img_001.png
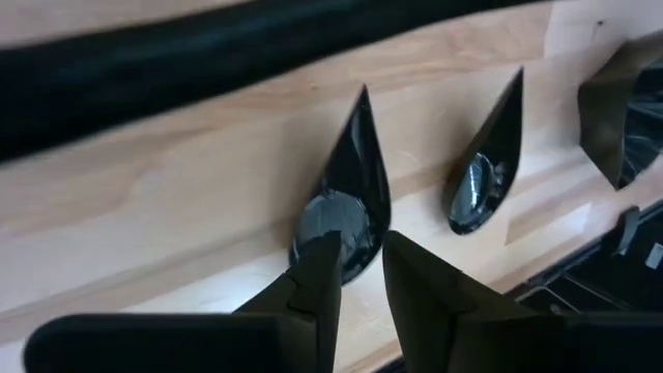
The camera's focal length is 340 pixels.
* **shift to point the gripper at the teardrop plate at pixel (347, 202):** 0.5 centimeters left and 0.3 centimeters up
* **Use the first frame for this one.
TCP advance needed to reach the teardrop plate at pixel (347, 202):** 3.2 centimeters
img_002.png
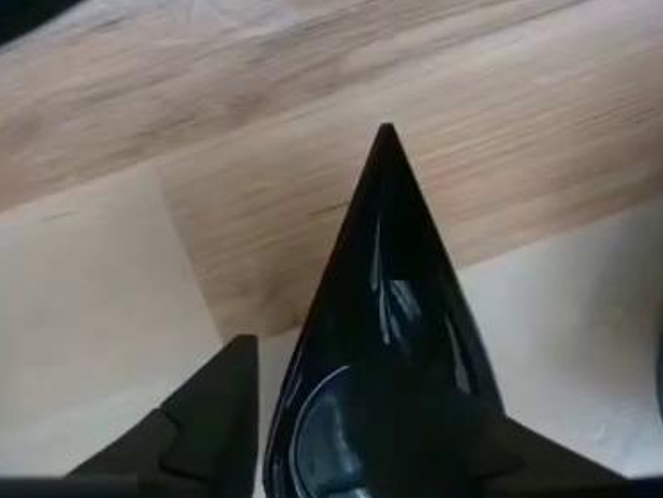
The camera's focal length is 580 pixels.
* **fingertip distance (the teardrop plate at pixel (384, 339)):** 1.5 centimeters
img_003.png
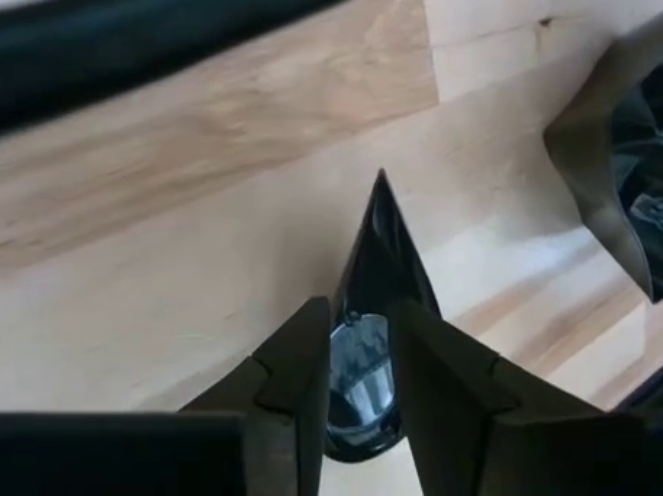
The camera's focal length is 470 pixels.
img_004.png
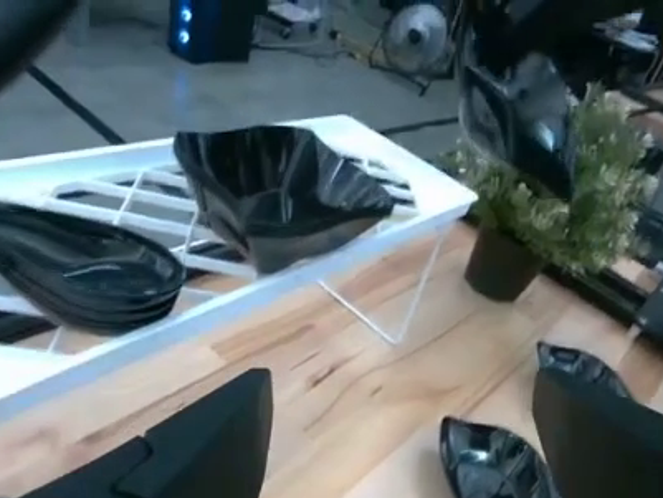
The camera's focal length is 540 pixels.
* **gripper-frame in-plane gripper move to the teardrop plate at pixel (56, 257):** 12.7 centimeters left and 0.2 centimeters up
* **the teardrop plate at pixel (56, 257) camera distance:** 20.7 centimeters
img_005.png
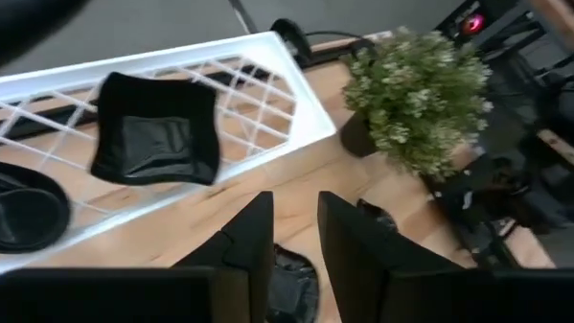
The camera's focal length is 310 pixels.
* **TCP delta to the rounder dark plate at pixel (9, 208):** 17.0 centimeters left, 4.1 centimeters down and 6.9 centimeters forward
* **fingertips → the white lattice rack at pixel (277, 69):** 26.5 centimeters
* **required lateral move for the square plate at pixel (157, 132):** left
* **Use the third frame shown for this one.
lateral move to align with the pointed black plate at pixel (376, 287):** 0.5 centimeters right
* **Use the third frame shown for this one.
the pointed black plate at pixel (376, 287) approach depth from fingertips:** 1.8 centimeters
